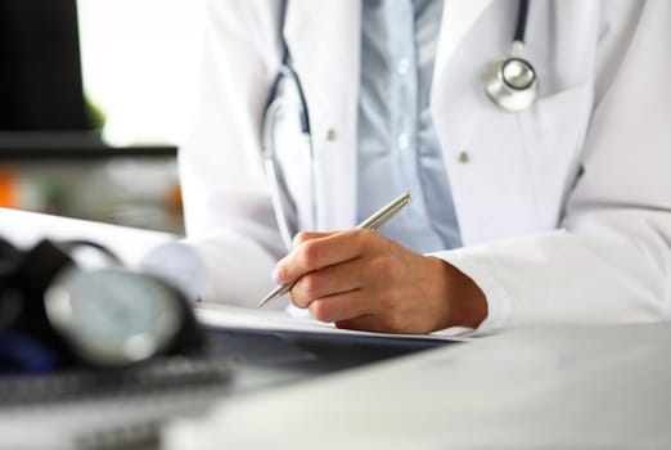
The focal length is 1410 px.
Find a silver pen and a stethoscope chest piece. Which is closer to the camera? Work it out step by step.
Silver pen: pixel (365, 224), depth ≈ 95.4 cm
Stethoscope chest piece: pixel (510, 84), depth ≈ 107.4 cm
Compare the depths: 95.4 < 107.4
Closer to the camera: silver pen
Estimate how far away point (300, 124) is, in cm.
117.8
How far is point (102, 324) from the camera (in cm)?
61.4
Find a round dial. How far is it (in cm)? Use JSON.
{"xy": [113, 314], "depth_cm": 61.9}
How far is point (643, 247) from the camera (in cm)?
101.8
